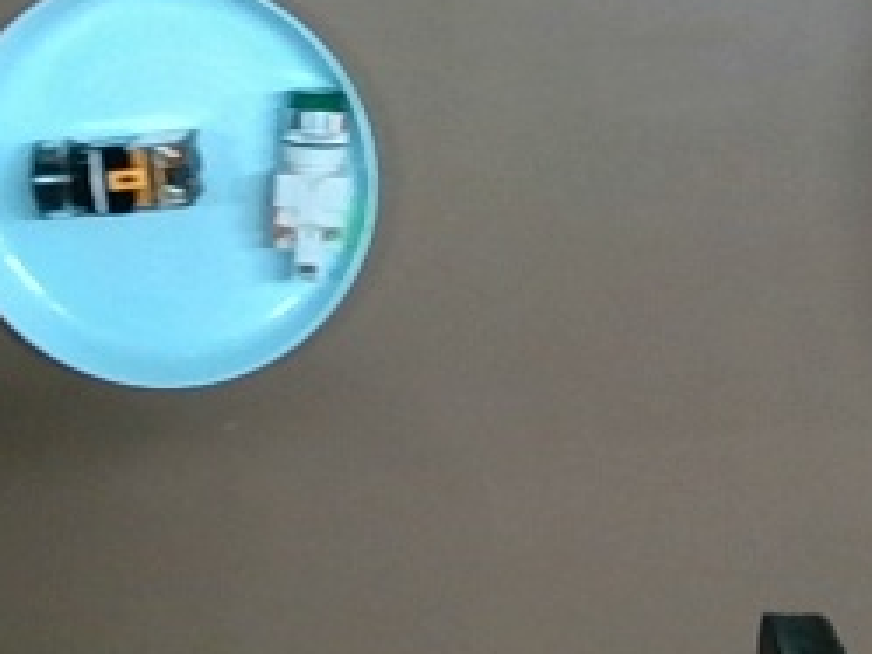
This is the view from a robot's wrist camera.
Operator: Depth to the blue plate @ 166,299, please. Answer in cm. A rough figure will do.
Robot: Its depth is about 61 centimetres.
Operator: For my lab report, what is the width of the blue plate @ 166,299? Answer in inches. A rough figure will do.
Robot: About 7 inches.
